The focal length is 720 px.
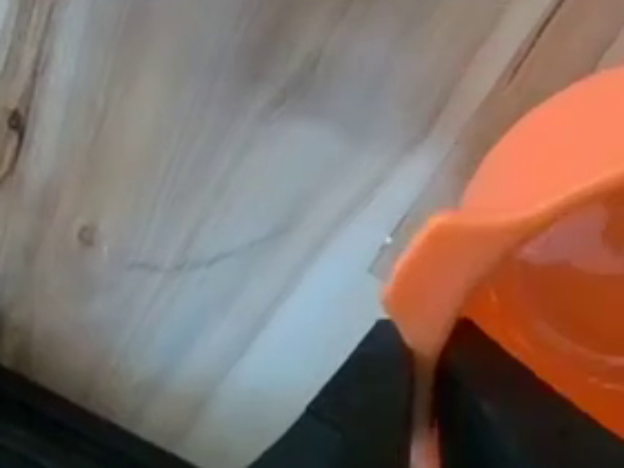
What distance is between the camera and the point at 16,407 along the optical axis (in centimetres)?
19.3

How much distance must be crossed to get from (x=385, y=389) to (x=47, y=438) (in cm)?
13.8

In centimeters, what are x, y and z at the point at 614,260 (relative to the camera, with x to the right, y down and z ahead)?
(5.9, 0.5, 13.6)

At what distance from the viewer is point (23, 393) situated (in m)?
0.20

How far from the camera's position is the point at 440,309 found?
0.09 m

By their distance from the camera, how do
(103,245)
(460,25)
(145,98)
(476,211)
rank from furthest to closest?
(103,245) → (145,98) → (460,25) → (476,211)

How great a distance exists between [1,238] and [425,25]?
0.370ft

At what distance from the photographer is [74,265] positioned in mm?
175

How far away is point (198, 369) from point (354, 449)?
0.12 meters

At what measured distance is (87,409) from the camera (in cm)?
20.1

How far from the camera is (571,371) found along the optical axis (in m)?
0.14

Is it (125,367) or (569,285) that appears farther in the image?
(125,367)

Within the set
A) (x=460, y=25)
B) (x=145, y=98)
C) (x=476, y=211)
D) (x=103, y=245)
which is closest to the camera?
(x=476, y=211)

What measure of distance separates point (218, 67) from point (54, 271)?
71 mm

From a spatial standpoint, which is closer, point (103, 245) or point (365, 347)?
point (365, 347)

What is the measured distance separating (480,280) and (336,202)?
66mm

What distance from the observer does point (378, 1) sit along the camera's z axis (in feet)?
0.42

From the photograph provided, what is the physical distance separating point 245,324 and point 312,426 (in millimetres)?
102

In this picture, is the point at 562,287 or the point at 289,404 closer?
the point at 562,287

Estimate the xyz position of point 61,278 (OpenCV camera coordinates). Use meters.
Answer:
(-0.060, 0.011, 0.178)

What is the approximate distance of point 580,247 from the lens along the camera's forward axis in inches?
5.37

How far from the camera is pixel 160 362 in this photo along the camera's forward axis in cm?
18.6

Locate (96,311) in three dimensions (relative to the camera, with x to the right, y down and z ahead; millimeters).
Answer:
(-53, 19, 181)
